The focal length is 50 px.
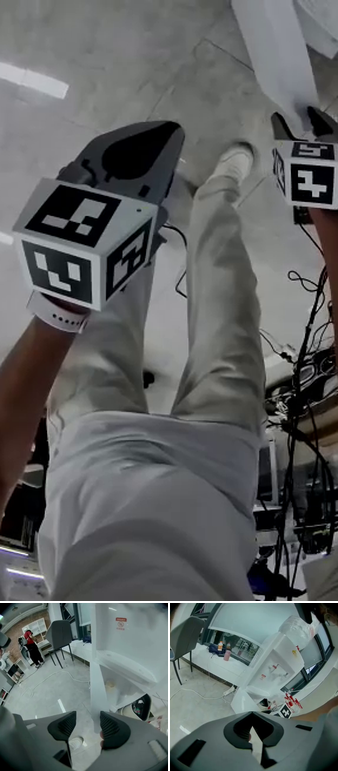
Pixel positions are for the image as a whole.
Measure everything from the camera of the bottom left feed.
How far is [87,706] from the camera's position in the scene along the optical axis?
484 millimetres

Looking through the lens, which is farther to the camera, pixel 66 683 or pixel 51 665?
pixel 51 665

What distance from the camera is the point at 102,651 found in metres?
0.157

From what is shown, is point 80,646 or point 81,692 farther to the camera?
point 80,646

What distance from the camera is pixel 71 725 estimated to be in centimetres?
7.8

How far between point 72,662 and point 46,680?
665mm

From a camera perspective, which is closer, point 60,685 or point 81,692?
point 81,692

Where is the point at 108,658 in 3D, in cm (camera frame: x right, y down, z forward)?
(7.7, -9.1, 13.2)

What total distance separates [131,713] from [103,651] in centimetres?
38.5

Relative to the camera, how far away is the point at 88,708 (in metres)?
0.473

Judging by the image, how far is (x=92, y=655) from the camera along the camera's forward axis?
0.649ft

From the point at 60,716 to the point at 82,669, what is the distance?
874 mm

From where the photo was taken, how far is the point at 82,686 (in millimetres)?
641

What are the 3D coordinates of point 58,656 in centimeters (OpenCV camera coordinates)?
(-95.4, -110.1, 155.2)

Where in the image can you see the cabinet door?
(97, 682)

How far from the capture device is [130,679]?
103 millimetres

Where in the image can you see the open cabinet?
(124,692)

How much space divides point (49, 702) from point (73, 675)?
0.537 meters

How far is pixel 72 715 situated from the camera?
8.5 centimetres
